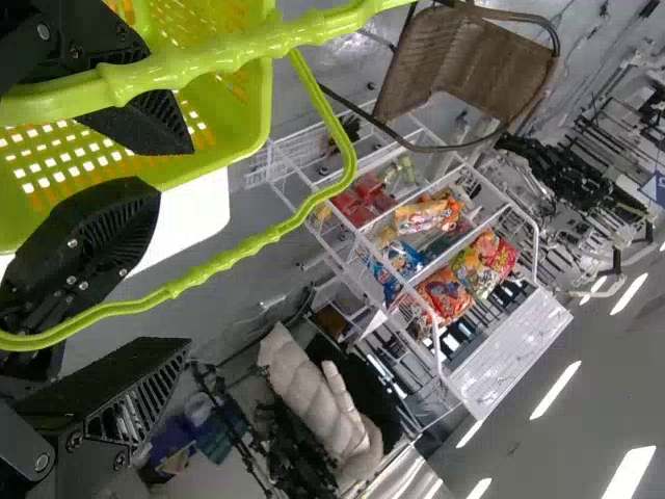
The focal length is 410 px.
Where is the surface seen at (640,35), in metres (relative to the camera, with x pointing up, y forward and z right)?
(2.733, 5.270, 4.022)

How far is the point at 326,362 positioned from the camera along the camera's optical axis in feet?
10.497

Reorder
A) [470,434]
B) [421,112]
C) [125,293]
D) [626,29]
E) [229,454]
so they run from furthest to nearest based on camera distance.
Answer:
1. [470,434]
2. [626,29]
3. [229,454]
4. [421,112]
5. [125,293]

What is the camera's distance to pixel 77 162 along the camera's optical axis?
0.351 m

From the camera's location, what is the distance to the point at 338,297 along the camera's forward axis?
13.420 ft

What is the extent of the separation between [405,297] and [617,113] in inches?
314.93

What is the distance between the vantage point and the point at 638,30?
5012mm

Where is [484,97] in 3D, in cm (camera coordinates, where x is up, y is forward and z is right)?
(60.4, 165.1, 62.2)

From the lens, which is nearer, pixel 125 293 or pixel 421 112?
pixel 125 293

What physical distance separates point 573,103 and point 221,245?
531.9cm

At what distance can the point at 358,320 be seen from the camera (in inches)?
147.22

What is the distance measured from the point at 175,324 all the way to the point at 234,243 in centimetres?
69.7

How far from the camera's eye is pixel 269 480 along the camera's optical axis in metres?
3.116

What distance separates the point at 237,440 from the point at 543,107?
469.6 cm

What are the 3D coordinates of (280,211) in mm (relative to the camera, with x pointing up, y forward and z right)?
(204, 2459, -310)

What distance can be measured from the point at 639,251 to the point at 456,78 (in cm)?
321.3

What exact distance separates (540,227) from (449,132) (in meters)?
1.058

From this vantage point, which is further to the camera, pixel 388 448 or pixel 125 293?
pixel 388 448

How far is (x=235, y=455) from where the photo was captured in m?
3.963

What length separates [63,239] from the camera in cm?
21.7

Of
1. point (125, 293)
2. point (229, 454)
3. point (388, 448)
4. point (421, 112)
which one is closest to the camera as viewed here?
point (125, 293)

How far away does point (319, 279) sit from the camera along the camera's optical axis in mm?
3706

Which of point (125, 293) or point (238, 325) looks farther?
point (238, 325)
